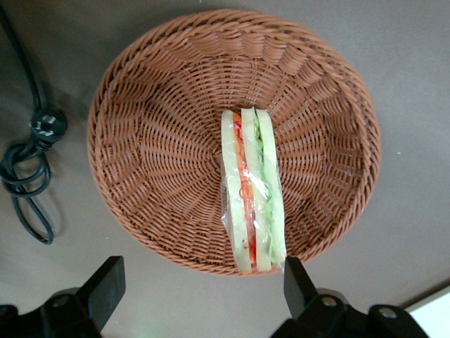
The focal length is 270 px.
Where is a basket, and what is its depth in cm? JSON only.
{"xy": [141, 140], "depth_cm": 31.8}
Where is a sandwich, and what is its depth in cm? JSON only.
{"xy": [252, 190], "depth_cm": 24.7}
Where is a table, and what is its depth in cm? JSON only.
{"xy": [57, 63], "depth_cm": 29.3}
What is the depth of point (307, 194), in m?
0.328
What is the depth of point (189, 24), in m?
0.224
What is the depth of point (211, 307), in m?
0.468
